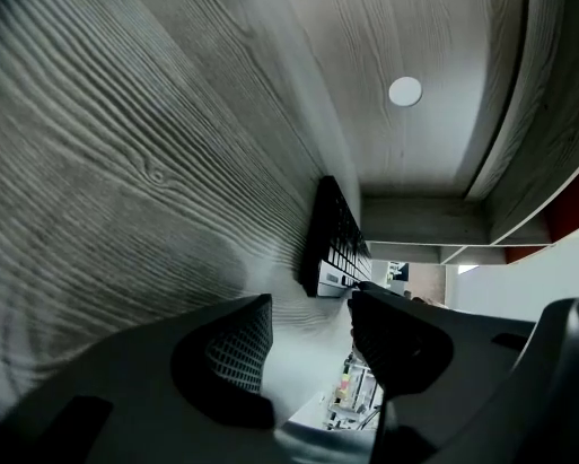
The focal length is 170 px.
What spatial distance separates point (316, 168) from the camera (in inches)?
7.26

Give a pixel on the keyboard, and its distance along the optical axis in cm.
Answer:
(336, 238), 20.0 cm

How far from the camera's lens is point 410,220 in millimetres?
366

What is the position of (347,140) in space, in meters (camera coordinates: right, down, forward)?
(0.105, -0.170, 0.277)

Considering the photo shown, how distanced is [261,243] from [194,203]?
0.179ft

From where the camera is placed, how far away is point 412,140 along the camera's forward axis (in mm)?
226

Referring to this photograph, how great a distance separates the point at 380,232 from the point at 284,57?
409mm

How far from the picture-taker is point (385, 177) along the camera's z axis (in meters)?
0.339

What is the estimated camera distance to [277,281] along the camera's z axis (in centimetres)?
13.9

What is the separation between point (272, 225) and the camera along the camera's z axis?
0.423 ft

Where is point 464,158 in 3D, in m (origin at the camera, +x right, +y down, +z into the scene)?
(0.330, -0.133, 0.208)

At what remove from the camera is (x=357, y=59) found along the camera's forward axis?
14.3 centimetres

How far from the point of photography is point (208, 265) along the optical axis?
87 mm

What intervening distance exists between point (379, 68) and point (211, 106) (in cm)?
22.4

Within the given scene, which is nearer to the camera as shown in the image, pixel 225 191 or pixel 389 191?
pixel 225 191

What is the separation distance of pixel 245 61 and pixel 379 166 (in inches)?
12.73

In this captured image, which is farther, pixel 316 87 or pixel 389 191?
pixel 389 191
